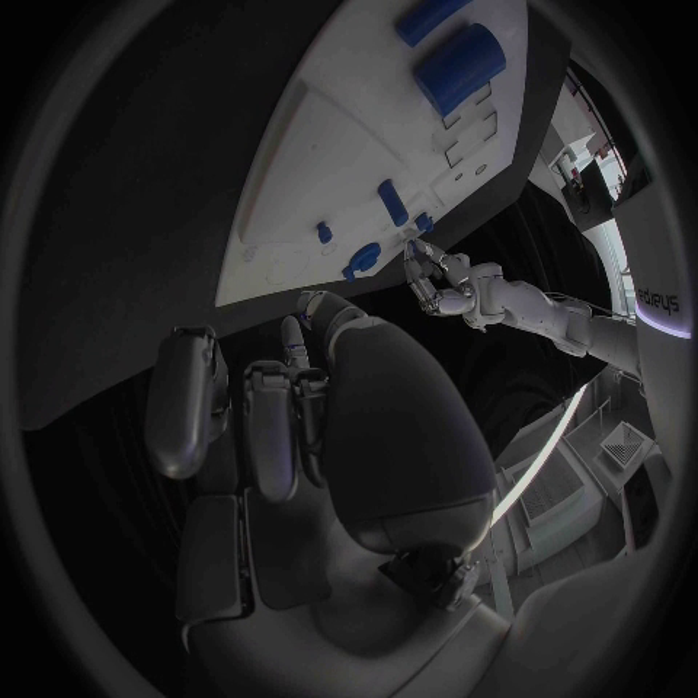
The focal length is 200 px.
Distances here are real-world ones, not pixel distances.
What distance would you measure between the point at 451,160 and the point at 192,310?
0.317 meters

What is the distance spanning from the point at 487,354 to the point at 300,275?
1.064 m

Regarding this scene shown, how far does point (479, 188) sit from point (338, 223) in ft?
1.113

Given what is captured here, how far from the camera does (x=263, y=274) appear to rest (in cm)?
21.4

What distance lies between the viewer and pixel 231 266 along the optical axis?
16.9 centimetres

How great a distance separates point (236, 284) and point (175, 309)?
0.074m

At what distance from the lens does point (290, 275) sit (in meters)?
0.255

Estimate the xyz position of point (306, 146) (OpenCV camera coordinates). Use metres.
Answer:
(-0.023, -0.097, 0.092)

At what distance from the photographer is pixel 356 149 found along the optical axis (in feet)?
0.367

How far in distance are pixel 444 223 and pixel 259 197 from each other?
0.432 metres

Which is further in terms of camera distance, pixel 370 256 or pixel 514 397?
pixel 514 397

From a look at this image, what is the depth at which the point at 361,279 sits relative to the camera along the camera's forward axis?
1.543 feet

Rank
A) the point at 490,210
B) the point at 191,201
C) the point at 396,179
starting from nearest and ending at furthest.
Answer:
the point at 191,201, the point at 396,179, the point at 490,210

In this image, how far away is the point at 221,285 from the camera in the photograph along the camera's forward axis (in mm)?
182

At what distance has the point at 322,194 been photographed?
13.7 cm

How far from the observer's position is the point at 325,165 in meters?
0.112

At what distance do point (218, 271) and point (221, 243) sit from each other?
0.034 metres

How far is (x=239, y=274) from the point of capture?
0.185 metres

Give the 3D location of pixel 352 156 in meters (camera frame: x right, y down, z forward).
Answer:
(0.006, -0.113, 0.117)

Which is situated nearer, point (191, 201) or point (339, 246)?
point (191, 201)

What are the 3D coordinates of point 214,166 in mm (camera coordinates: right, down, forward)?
(-81, -91, 85)

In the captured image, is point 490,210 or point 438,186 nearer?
point 438,186

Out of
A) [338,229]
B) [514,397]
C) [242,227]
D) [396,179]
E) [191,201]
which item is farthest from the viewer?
[514,397]
